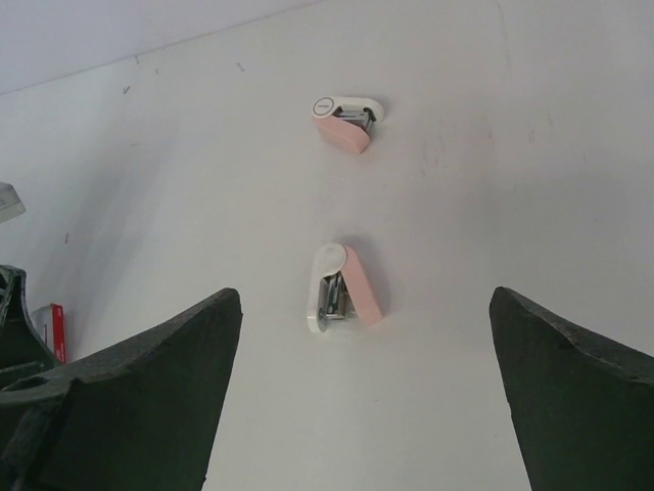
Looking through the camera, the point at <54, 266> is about 49.1 cm away.
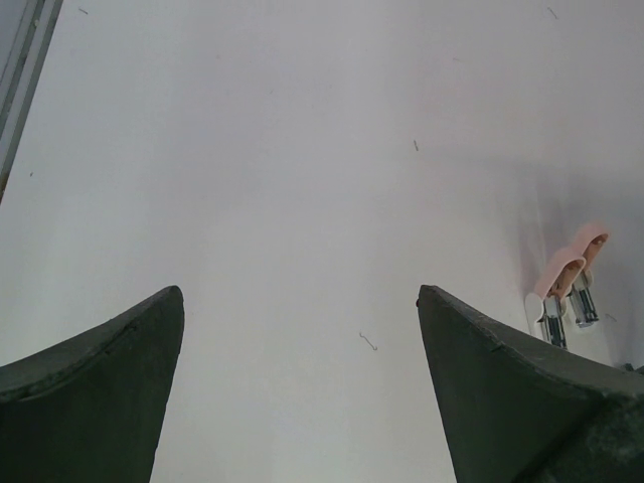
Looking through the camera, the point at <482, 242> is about 44.5 cm away.
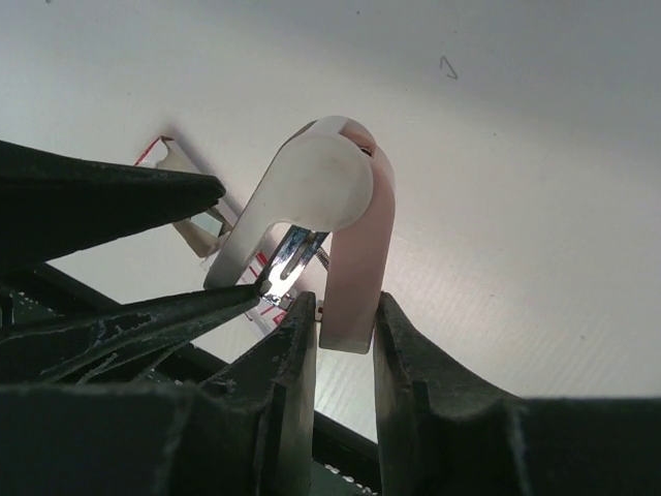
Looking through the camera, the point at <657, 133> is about 18.9 cm away.
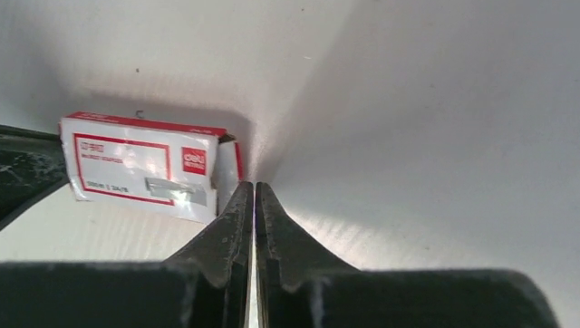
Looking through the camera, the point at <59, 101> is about 16.3 cm away.
